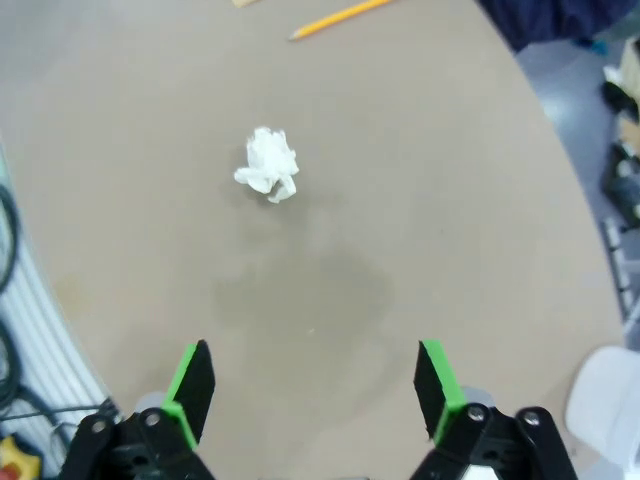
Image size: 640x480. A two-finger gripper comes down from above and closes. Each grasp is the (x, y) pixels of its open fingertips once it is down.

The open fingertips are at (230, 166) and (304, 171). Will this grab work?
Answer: Yes

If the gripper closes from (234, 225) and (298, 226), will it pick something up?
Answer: No

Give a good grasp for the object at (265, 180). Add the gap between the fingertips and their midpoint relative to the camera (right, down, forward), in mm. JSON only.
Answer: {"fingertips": [[225, 180], [306, 158]], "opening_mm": 77, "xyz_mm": [-50, -73, 324]}

